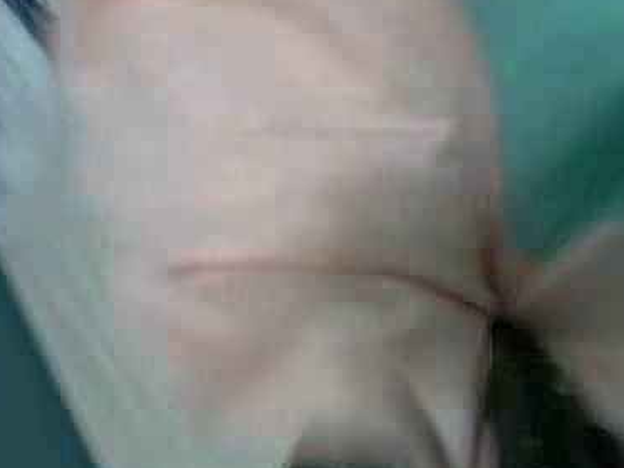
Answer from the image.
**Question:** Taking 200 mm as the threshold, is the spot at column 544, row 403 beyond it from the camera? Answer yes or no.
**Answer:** No.

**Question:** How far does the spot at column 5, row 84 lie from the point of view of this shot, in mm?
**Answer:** 686 mm.

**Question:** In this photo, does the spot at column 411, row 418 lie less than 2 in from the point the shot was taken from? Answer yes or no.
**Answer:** No.

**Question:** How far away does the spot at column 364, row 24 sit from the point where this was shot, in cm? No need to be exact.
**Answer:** 9 cm.

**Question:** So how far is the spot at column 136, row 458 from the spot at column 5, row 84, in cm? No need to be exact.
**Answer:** 37 cm.

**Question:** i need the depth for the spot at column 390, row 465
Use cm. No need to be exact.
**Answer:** 7 cm.

